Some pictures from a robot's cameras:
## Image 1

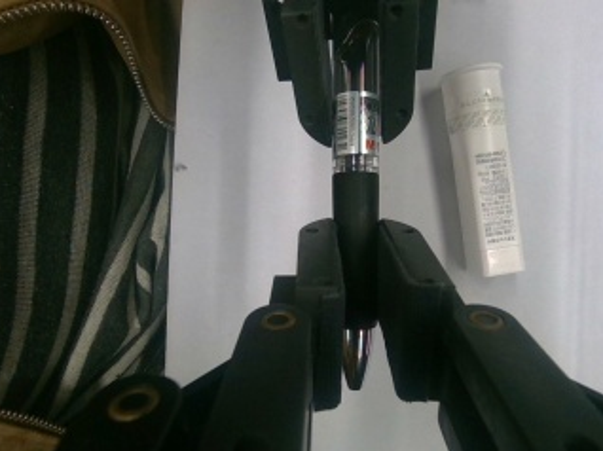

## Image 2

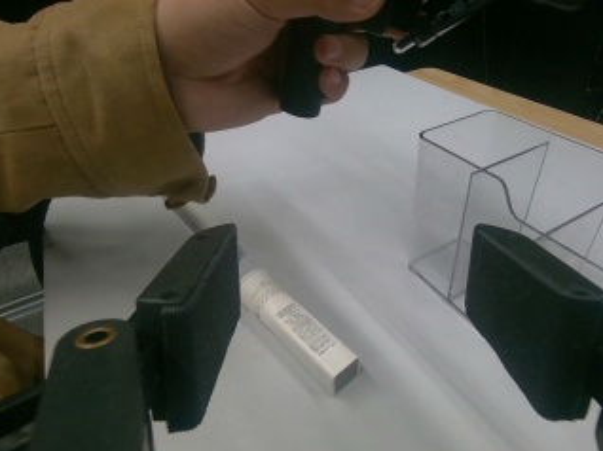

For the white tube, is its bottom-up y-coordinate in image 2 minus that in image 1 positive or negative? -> Negative.
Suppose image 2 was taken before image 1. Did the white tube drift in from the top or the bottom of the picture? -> The bottom.
